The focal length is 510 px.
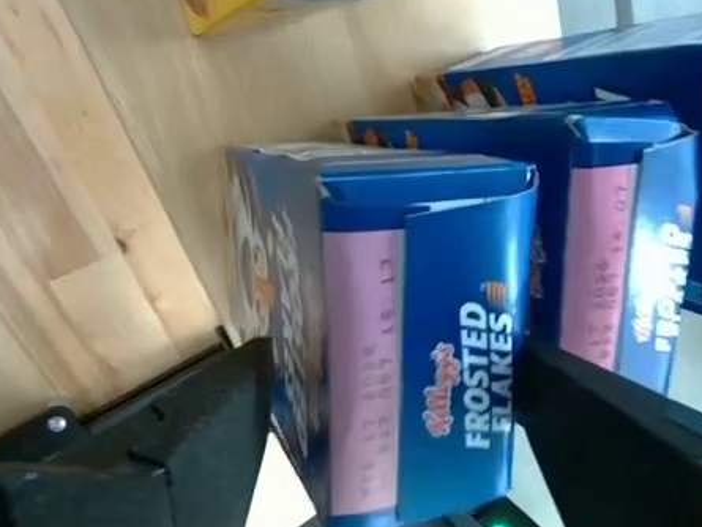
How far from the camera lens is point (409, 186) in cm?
8.1

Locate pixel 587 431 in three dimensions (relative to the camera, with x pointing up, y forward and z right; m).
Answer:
(-0.025, 0.076, 0.036)

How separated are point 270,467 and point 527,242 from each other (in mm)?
357

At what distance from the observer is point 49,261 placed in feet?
0.992

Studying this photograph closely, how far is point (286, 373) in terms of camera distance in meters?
0.111

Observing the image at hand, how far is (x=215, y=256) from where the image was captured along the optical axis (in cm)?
19.6

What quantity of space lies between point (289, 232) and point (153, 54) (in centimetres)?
10.9

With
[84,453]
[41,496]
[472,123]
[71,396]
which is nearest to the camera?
[41,496]

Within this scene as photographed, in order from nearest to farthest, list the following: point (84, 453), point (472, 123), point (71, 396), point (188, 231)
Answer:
point (84, 453)
point (472, 123)
point (188, 231)
point (71, 396)

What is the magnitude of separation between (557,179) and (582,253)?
0.016m

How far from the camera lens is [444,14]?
0.213 m

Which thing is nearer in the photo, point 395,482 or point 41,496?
point 41,496

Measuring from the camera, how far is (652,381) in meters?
0.117

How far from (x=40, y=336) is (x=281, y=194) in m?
0.277

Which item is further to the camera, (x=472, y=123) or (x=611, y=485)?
(x=472, y=123)

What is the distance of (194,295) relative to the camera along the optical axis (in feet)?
1.138

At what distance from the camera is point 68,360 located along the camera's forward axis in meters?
0.320

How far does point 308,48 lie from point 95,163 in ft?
0.574

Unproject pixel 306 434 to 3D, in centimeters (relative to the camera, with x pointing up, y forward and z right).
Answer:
(-3.3, 10.0, -0.9)

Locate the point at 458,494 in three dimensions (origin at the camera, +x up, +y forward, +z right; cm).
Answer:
(-4.3, 9.5, 2.0)

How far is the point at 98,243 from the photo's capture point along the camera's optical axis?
0.312m

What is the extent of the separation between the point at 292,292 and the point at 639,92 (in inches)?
3.93

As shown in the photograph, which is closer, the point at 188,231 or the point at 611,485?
the point at 611,485
